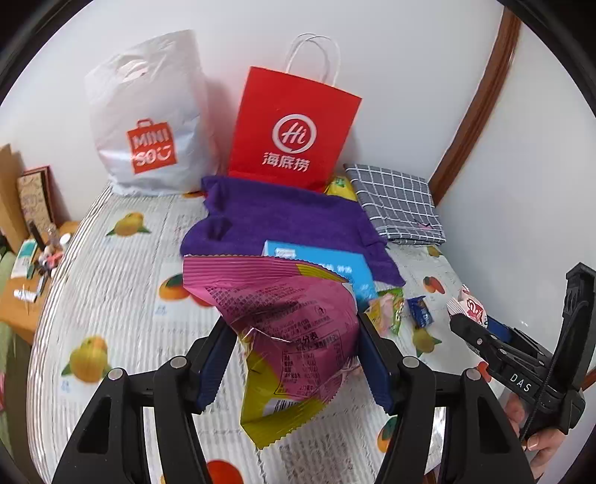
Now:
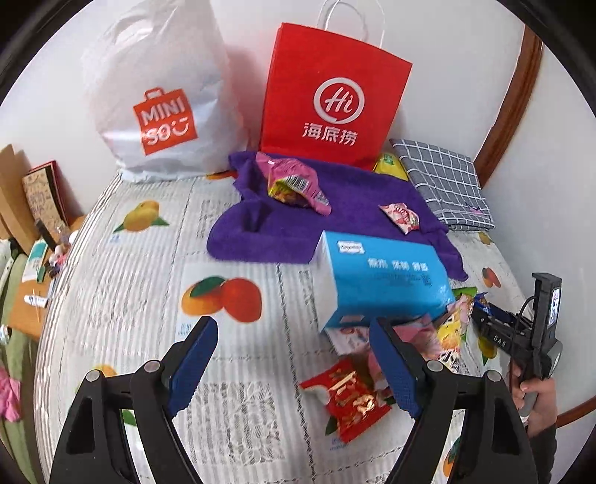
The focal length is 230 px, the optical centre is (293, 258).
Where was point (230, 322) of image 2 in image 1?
[194, 305]
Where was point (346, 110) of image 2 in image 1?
[300, 141]
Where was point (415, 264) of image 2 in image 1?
[339, 267]
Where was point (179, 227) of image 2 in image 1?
[159, 235]
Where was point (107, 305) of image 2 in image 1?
[100, 291]
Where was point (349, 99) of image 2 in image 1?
[302, 132]
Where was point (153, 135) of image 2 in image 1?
[142, 158]
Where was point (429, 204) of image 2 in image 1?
[373, 221]
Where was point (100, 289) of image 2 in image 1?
[94, 279]
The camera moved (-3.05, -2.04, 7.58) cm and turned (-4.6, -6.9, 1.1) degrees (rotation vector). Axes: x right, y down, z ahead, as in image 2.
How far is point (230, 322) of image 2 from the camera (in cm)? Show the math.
Match in image 1: (194, 305)
Lens distortion: too large to triangulate
Depth by eye: about 20.7 cm
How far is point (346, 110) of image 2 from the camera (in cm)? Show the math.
Match in image 1: (300, 141)
Lens distortion: too large to triangulate
Depth by eye: about 31.0 cm
